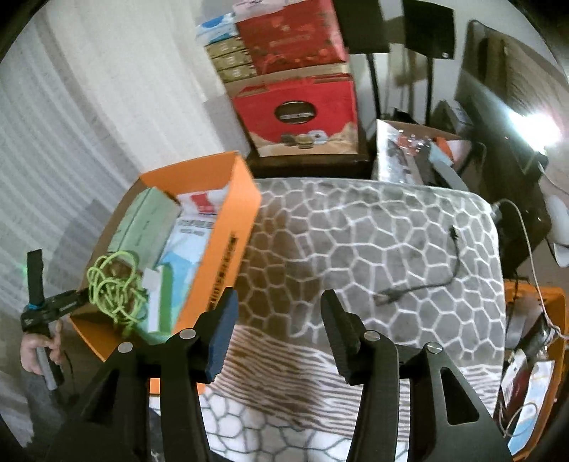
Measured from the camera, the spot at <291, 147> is 65.0 cm away.
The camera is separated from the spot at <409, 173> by 49.5 cm.
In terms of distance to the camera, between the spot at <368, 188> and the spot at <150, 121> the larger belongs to the spot at <150, 121>.
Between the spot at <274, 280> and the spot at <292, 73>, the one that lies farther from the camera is the spot at <292, 73>.
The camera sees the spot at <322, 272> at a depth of 25.1 cm.
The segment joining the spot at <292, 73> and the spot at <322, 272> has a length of 56.8 cm.
